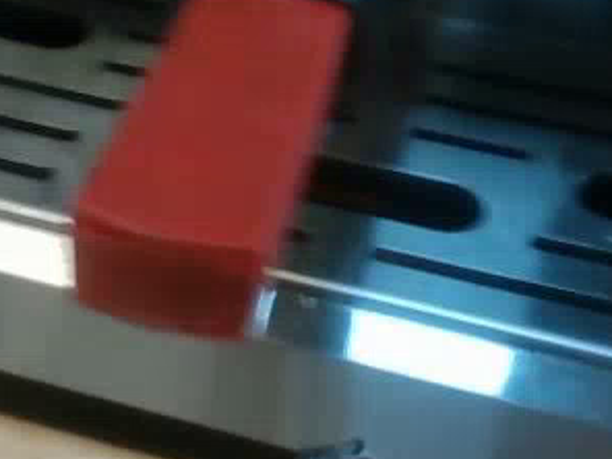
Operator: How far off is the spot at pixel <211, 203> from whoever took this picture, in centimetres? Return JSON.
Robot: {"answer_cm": 13.0}
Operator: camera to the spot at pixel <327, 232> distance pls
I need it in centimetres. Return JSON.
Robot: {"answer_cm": 27.5}
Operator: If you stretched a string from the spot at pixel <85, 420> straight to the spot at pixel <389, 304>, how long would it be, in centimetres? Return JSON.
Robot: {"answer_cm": 8.5}
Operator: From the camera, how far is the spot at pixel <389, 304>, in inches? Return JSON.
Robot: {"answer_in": 10.3}
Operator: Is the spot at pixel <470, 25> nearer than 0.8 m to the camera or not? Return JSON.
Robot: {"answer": true}
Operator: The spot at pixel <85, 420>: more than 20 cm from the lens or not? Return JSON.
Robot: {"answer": true}
